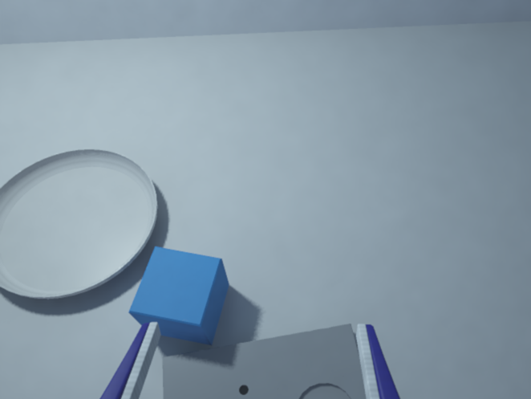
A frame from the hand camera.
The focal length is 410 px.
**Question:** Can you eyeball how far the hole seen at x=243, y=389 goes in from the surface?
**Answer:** around 0.010 m

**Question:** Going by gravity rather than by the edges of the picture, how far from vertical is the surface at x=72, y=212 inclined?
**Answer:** around 90 deg

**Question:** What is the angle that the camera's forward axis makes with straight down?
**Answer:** around 34 deg

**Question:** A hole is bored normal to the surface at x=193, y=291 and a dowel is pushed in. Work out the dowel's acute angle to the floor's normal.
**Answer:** around 0 deg

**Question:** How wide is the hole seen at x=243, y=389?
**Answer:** around 0.007 m

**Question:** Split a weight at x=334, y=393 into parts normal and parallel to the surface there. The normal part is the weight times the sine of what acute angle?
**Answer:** around 90 deg

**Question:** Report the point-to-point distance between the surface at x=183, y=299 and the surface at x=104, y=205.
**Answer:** around 0.166 m

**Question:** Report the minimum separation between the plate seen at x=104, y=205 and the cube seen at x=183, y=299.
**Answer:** around 0.030 m

